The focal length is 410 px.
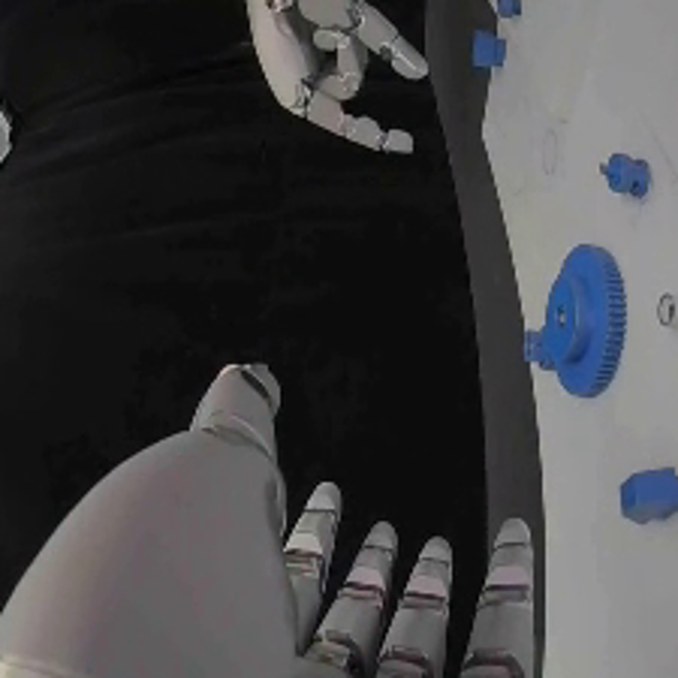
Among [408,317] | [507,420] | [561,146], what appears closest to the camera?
[561,146]

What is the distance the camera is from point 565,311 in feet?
0.631

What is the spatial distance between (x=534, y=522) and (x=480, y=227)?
24.2 centimetres

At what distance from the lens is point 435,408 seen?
0.639 meters

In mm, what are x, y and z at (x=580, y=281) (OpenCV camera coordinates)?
(118, -25, 187)

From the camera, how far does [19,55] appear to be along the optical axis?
105.0 cm

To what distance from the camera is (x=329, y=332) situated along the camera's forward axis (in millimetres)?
712

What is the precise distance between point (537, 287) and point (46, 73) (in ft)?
5.348

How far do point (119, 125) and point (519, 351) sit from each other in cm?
126.1

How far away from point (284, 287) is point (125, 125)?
0.783 metres

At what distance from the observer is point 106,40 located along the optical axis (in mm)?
1111

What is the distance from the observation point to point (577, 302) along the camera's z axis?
0.183 m

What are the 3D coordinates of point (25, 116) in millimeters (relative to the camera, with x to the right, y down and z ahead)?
(-1170, -773, 1210)

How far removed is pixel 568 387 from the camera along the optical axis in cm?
19.6

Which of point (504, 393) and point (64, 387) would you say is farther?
point (64, 387)

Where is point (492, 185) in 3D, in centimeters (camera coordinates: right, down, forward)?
(14.5, -11.4, 36.8)

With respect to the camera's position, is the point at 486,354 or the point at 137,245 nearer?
the point at 486,354

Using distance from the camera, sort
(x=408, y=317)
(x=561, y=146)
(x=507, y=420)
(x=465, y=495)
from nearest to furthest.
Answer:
(x=561, y=146) → (x=507, y=420) → (x=465, y=495) → (x=408, y=317)

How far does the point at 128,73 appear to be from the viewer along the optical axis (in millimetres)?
1205

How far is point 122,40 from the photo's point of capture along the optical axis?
1.125m

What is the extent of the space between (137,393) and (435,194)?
2.243ft

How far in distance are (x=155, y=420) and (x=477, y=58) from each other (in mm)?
635

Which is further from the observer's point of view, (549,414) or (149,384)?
(149,384)
